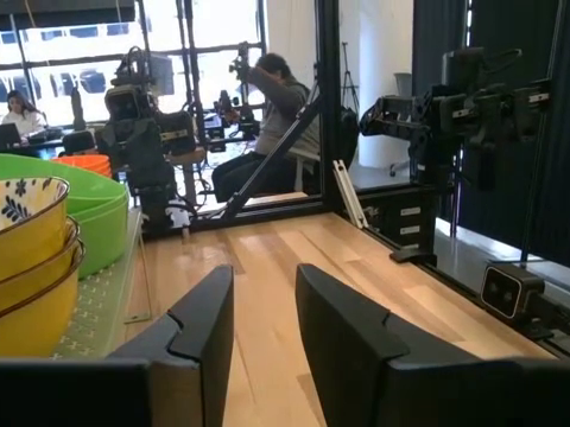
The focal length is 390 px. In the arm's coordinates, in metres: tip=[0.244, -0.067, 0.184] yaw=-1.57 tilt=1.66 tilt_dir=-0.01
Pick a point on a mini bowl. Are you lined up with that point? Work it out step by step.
Mini bowl: pixel (19, 332)
Where the gripper would land if lowered vertically: below the image
Gap right in the image ≈ -0.094 m
Gap up in the image ≈ 0.028 m
Image right, in the arm's axes = (cos(yaw), sin(yaw)) = (cos(-1.57), sin(-1.57)) = (0.001, -1.000)
Image up, in the arm's axes = (-sin(yaw), cos(yaw)) = (1.000, 0.001)
Move = gap right × image right + gap up × image up = -0.094 × (0.001, -1.000) + 0.028 × (1.000, 0.001) = (0.028, 0.094) m
Target = tip + move = (0.244, -0.067) + (0.028, 0.094) = (0.272, 0.027) m
Distance to move = √(0.028² + 0.094²) = 0.098 m
Lined up (within 0.02 m)? 0.098 ≥ 0.02, so no
